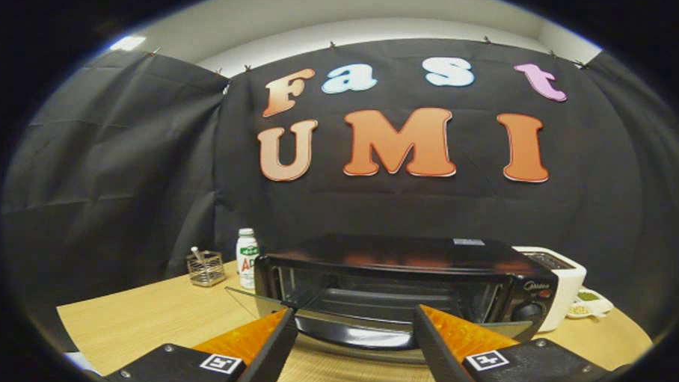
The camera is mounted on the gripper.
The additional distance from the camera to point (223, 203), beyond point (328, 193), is 205 mm.
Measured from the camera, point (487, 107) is 665 mm away.
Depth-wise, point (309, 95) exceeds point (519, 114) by 310 mm.
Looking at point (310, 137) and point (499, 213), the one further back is point (310, 137).
